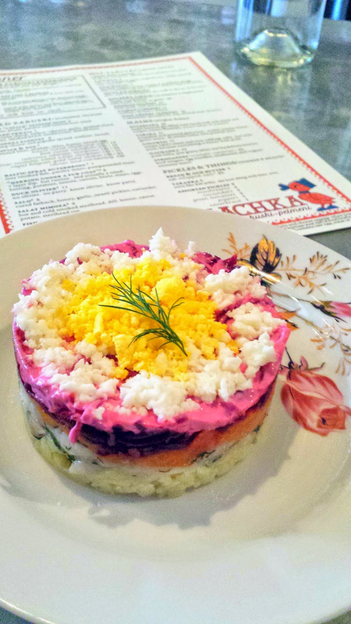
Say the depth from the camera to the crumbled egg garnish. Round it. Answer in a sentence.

I'd estimate 23cm.

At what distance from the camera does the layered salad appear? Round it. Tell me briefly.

About 23cm.

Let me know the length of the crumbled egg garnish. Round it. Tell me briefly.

Around 9cm long.

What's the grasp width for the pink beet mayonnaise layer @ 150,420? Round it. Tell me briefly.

Looks like 8cm.

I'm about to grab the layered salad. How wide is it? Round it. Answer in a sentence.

My estimate is 9cm.

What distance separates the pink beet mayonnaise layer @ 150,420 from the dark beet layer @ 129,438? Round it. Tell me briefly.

1cm or so.

